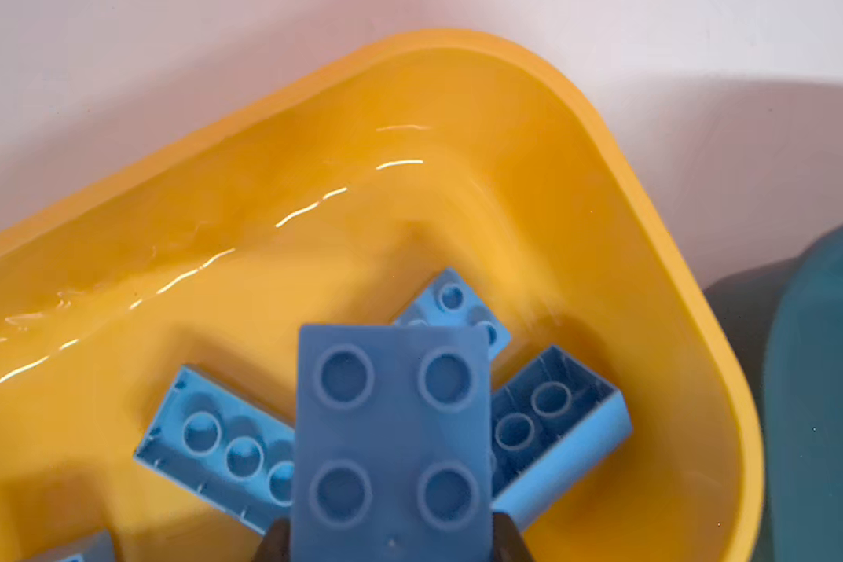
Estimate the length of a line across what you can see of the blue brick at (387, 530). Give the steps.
Physical size ≈ 3.2 cm
Opposite edges: (291, 530), (491, 530)
Apparent size = 491 - 291 = 200 px
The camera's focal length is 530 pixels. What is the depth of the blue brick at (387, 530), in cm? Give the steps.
Depth = focal length · physical size / apparent size = 530 · 3.2 / 200 = 8.5 cm
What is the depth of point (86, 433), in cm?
18.2
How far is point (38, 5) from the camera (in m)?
0.205
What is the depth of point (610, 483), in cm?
17.9
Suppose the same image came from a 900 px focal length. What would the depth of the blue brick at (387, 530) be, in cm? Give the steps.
Depth = focal length · physical size / apparent size = 900 · 3.2 / 200 = 14.4 cm
